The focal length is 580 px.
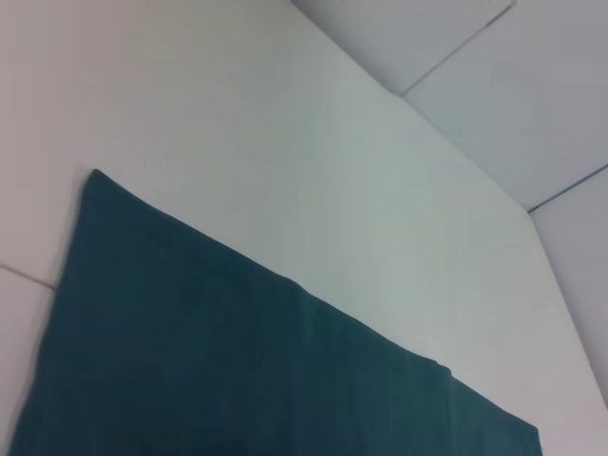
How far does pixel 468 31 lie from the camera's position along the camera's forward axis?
0.815 m

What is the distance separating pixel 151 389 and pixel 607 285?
852mm

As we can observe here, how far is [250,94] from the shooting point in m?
0.567

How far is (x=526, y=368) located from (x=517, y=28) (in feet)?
1.518

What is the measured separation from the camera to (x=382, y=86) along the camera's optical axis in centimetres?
85.5

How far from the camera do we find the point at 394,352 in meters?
0.505

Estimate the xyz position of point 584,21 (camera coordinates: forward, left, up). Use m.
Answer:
(0.807, -0.396, 0.292)

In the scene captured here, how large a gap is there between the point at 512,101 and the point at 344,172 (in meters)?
0.421

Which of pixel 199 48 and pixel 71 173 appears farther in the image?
pixel 199 48

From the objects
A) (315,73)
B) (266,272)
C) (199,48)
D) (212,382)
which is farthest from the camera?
(315,73)

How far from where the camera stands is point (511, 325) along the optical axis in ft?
2.426

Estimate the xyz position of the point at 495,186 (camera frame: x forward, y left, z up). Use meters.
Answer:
(1.018, -0.345, 0.079)

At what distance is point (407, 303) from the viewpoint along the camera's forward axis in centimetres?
57.1

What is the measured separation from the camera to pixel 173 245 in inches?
14.90

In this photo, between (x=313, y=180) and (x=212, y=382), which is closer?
(x=212, y=382)

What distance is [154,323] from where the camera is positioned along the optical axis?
1.096ft

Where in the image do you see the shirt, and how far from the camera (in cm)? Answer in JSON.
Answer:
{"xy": [238, 361], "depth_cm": 36.8}

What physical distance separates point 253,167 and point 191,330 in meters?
0.191
